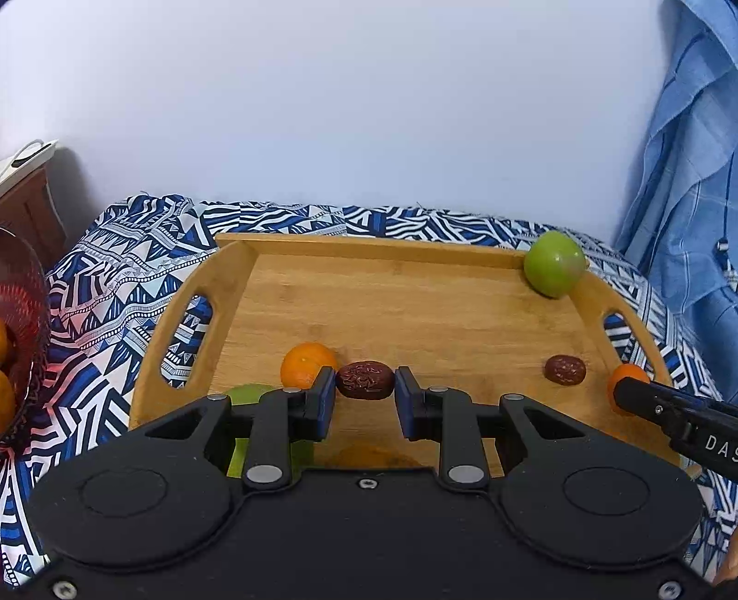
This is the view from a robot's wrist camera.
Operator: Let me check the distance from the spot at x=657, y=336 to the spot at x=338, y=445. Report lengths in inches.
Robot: I'd say 14.0 inches.
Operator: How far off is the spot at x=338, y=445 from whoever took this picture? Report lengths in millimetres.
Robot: The spot at x=338, y=445 sits about 177 millimetres away.
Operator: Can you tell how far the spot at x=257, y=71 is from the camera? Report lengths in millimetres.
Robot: The depth is 341 millimetres.
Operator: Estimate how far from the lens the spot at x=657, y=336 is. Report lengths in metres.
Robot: Estimated at 0.280 metres.
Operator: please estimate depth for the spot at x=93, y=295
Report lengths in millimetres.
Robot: The camera is 271 millimetres from the spot at x=93, y=295.
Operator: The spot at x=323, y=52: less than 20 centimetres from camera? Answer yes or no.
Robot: no
